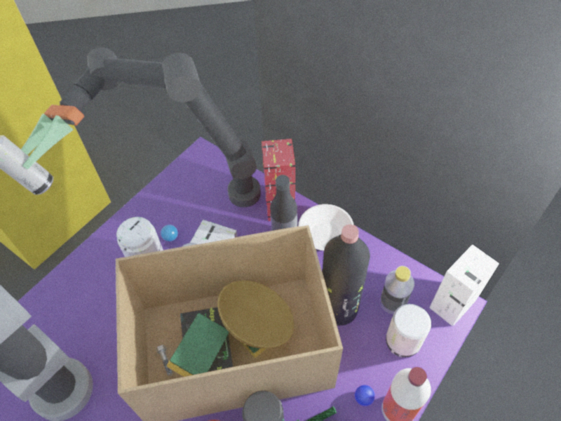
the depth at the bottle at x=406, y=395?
91.7 centimeters.

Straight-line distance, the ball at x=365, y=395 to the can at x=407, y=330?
15.1 centimeters.

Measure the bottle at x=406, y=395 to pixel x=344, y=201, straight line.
94.8 centimeters.

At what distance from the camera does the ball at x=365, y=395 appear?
104.0 centimeters.

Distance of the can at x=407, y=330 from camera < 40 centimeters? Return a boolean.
False

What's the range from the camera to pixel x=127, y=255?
117.8 centimeters.

